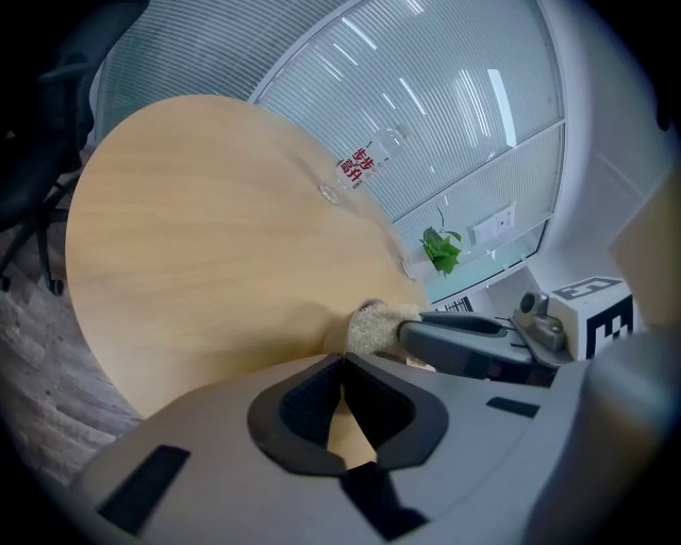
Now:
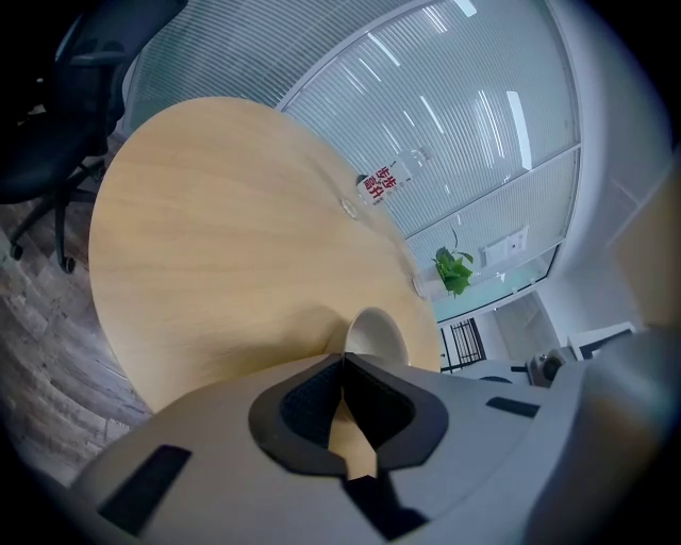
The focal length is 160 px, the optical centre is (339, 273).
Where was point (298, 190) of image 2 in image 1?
[272, 179]
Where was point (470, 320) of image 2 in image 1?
[464, 299]
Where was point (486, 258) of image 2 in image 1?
[475, 236]
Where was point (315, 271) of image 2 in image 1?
[293, 261]
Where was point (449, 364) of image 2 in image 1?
hidden
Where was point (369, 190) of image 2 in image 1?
[347, 173]
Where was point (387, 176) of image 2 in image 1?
[364, 157]
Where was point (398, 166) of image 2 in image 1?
[375, 146]
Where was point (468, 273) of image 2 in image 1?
[457, 251]
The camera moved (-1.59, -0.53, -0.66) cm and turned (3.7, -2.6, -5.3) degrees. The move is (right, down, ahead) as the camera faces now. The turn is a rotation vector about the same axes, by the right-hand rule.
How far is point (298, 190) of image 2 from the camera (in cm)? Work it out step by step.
In image 1: (272, 179)
Lens distortion: too large to triangulate
Depth by eye ≈ 25.1 cm
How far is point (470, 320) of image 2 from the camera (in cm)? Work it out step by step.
In image 1: (464, 299)
Lens distortion: too large to triangulate
Depth by eye ≈ 219.2 cm
